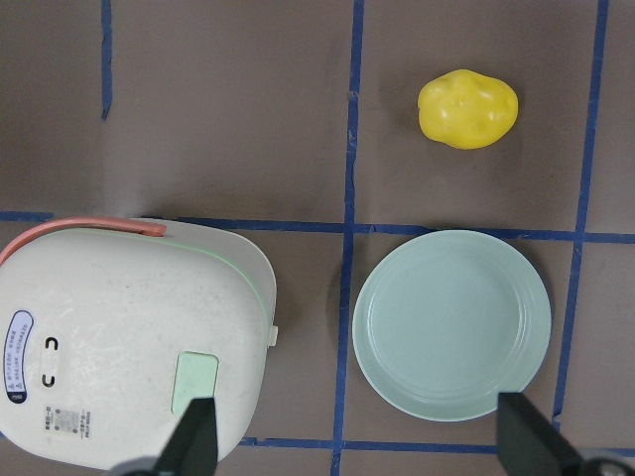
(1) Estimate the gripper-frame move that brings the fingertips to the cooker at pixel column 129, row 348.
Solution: 5.3 inches to the left / 1.0 inches down / 5.3 inches forward
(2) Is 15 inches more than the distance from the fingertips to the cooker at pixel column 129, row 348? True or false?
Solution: true
